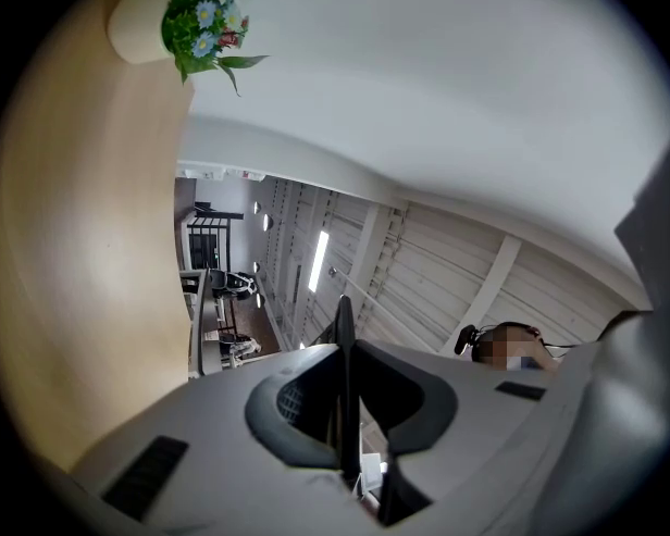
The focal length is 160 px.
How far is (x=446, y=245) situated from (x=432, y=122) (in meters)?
1.638

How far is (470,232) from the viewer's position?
1391 mm

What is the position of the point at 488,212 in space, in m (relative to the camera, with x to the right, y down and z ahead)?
(1.213, -0.429, 0.941)

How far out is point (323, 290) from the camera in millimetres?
3858

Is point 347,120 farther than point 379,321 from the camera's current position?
No

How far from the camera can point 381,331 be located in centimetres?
253.4

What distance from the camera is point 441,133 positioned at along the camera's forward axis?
37.5 cm

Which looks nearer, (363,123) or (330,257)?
(363,123)

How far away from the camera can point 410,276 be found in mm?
2056

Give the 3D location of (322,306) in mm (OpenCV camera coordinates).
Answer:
(-306, 934, 3944)

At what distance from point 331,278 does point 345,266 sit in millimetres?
575

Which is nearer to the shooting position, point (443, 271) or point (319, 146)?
point (319, 146)

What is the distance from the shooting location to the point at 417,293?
1984 millimetres

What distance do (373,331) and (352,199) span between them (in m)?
2.404

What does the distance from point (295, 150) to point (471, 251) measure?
6.231 feet

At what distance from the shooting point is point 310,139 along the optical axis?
85.3cm

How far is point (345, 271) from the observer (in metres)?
3.161
